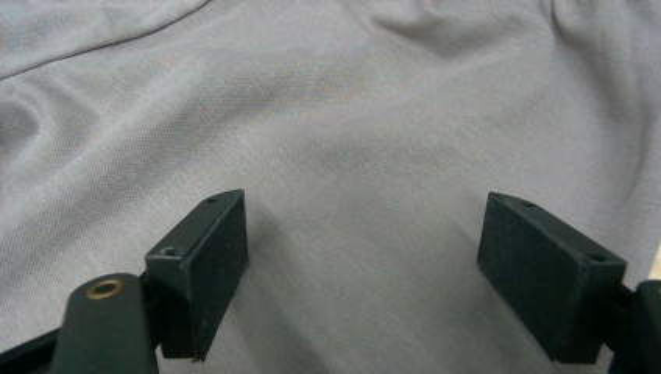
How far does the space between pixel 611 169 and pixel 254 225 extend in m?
0.131

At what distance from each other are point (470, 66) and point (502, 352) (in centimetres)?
11.4

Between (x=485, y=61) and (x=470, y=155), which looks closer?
(x=470, y=155)

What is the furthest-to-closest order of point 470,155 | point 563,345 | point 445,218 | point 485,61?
1. point 485,61
2. point 470,155
3. point 445,218
4. point 563,345

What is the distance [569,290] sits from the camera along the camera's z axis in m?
0.065

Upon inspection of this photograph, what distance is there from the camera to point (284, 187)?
4.30 inches

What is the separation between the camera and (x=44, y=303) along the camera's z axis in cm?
9.6

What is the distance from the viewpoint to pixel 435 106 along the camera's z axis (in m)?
0.133

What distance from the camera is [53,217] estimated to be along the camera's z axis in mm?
114

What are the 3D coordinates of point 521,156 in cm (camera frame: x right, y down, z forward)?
(7.2, -1.2, 12.7)

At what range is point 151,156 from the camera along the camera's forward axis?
0.410 ft

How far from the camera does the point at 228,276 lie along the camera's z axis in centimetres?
8.2

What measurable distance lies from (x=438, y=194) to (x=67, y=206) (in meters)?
0.126

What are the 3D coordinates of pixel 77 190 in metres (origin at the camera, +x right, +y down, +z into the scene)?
(-0.087, 0.001, 0.116)

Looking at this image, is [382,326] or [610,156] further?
[610,156]

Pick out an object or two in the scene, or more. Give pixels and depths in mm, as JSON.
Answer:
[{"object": "grey fabric", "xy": [351, 117], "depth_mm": 131}]

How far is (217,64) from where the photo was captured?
5.38 inches

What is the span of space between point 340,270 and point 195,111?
0.081 m
